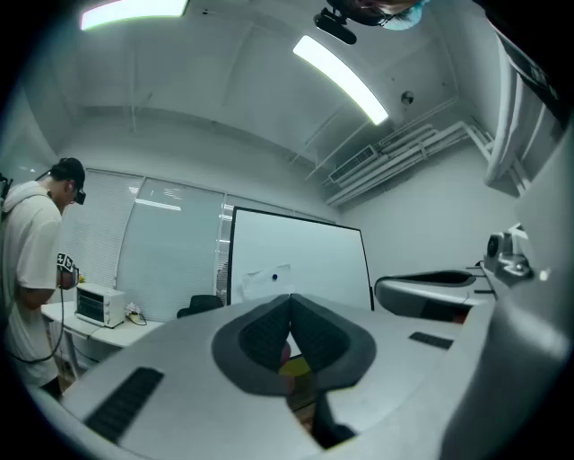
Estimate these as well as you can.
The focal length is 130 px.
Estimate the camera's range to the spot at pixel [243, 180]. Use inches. 75.0 in
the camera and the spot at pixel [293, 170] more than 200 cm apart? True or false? true
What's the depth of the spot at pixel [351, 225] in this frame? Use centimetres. 283.2 cm
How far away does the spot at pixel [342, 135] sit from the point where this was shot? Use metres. 1.906 m
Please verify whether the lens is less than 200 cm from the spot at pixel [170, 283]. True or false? true
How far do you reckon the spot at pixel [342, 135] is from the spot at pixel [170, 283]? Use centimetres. 308.9 cm
